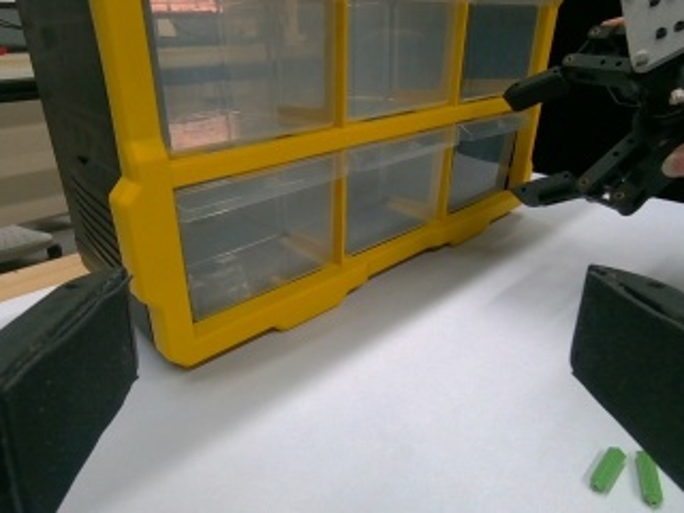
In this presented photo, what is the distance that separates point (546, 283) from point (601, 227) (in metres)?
0.14

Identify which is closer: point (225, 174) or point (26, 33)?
point (225, 174)

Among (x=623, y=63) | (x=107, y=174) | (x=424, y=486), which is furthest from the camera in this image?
(x=623, y=63)

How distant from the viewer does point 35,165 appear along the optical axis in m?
1.12

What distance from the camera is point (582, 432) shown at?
0.23 m

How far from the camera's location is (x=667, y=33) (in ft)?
0.87

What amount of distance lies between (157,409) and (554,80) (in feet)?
1.12

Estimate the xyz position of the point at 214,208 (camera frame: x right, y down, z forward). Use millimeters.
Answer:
(-65, -24, 232)

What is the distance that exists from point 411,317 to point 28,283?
301 millimetres

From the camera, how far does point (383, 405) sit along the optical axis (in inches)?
9.64

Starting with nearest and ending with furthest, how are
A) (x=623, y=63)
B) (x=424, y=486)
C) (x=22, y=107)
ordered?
(x=424, y=486) → (x=623, y=63) → (x=22, y=107)

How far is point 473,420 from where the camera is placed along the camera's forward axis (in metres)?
0.24

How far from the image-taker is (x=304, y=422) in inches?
9.14

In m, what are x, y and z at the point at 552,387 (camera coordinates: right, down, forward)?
(0.114, 0.071, 0.262)

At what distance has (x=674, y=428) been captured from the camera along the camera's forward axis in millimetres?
73

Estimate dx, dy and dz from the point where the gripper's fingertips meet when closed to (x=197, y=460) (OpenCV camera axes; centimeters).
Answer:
(-6.6, 8.7, 9.4)

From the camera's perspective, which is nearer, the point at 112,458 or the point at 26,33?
the point at 112,458

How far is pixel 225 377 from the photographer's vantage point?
258 millimetres

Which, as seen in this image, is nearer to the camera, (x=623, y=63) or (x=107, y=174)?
(x=107, y=174)

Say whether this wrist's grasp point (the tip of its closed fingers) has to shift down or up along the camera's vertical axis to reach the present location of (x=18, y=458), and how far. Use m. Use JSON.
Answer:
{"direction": "down", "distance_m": 0.019}

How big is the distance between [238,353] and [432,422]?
11.8 centimetres

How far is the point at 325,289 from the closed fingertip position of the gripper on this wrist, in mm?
200

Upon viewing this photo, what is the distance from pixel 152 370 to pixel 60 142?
15.4 centimetres

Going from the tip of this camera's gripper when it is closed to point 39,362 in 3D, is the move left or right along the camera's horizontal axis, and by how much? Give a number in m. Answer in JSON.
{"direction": "left", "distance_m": 0.042}

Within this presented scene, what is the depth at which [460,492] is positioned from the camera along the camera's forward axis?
0.659 feet

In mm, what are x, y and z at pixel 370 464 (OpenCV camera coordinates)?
(13, 94, 211)

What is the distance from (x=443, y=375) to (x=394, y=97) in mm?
186
